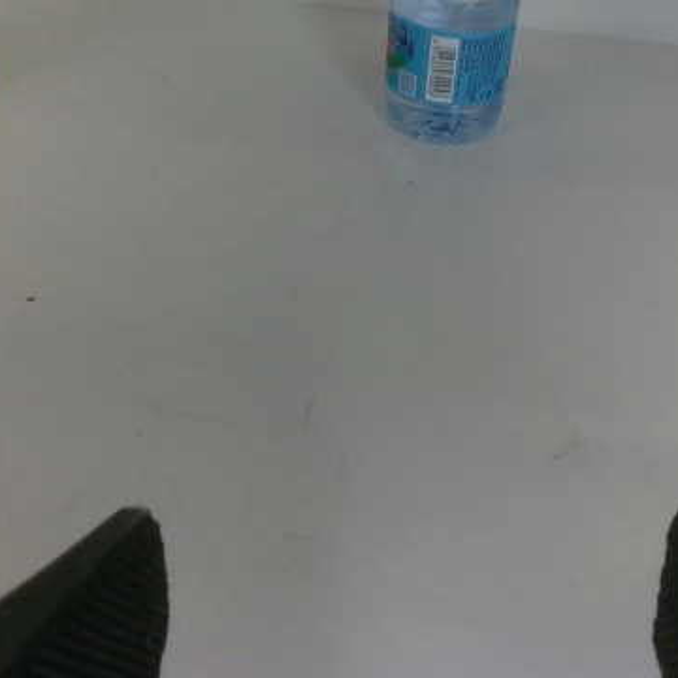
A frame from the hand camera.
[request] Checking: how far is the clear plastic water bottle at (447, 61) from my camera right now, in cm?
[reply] 43.8
